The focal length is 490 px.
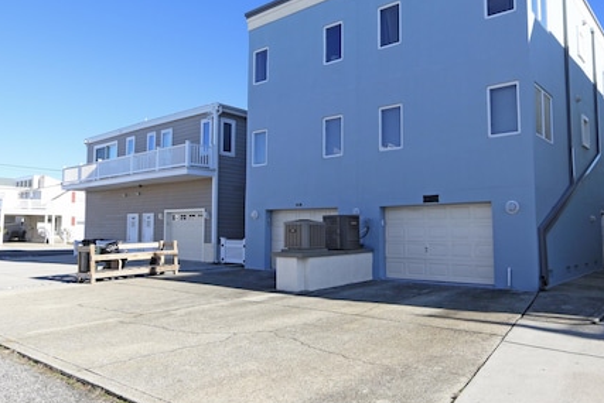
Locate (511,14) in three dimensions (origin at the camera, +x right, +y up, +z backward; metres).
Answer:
(4.96, 4.42, -11.02)

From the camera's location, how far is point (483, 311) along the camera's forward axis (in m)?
8.35

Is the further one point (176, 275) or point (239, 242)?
point (239, 242)

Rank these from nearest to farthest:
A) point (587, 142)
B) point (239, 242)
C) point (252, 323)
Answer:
point (252, 323) → point (587, 142) → point (239, 242)

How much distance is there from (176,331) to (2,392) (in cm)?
268

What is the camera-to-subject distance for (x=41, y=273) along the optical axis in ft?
54.9

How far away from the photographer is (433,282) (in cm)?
1215

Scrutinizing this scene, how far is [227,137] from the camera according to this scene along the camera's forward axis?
20.6 meters

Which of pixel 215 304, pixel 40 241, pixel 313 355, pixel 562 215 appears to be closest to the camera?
pixel 313 355

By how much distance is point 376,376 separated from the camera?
5.08 meters

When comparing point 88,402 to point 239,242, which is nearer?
point 88,402

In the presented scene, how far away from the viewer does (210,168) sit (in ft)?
64.9

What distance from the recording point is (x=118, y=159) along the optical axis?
2313cm

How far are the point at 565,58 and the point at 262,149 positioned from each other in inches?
388

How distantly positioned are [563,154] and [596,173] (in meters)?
3.55

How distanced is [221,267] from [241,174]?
16.2 ft

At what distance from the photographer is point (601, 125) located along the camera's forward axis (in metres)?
17.0

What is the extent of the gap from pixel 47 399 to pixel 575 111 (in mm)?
14804

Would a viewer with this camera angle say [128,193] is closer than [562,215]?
No

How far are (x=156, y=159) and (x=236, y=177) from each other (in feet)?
11.5

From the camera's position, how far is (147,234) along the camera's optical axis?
23680mm

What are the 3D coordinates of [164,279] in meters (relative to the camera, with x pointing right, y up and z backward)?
(-3.95, -2.24, -14.46)

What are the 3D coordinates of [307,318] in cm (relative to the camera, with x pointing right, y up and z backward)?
(11, -194, -817)
